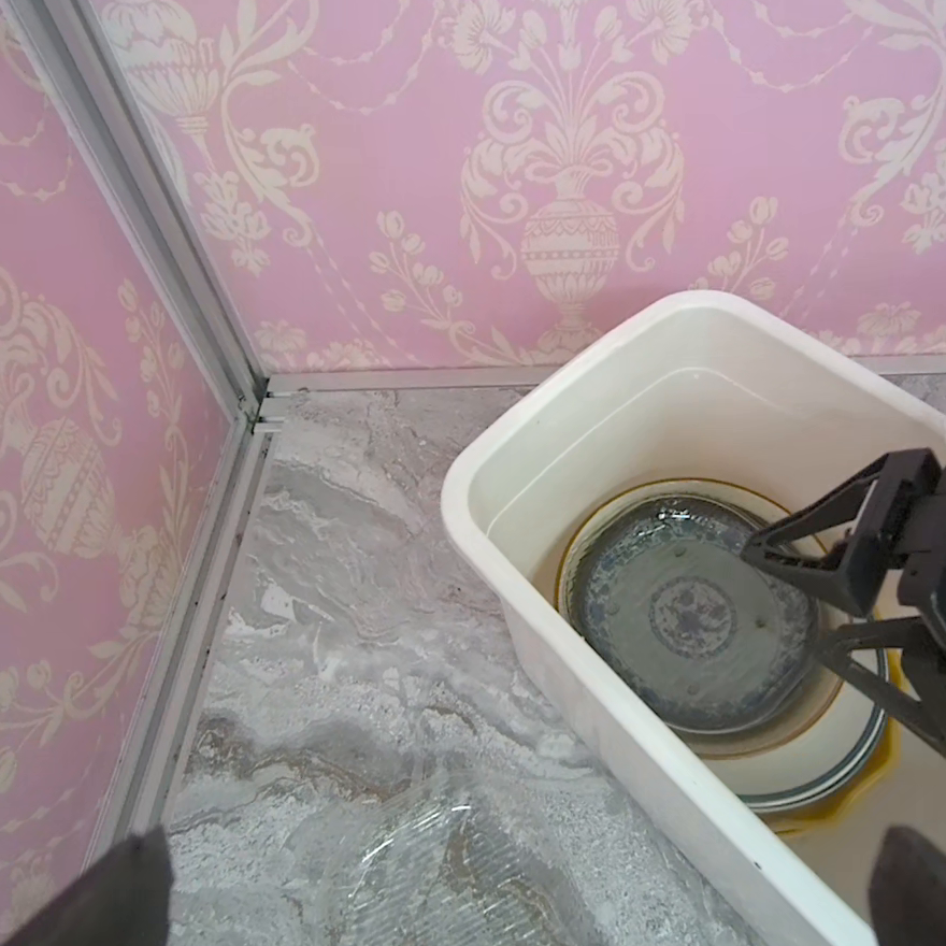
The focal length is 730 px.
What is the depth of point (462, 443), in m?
0.628
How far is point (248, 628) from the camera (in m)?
0.539
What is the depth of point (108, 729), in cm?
52.4
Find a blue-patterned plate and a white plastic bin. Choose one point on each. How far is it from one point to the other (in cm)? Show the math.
Blue-patterned plate: pixel (681, 617), depth ~ 45.7 cm
White plastic bin: pixel (702, 393), depth ~ 48.3 cm
Difference in the image plane ~ 13.5 cm
Depth difference = 48.3 - 45.7 = 2.6 cm
Straight-line distance = sqrt(difference in the image plane**2 + depth difference**2) = sqrt(13.5**2 + 2.6**2) = 13.7 cm
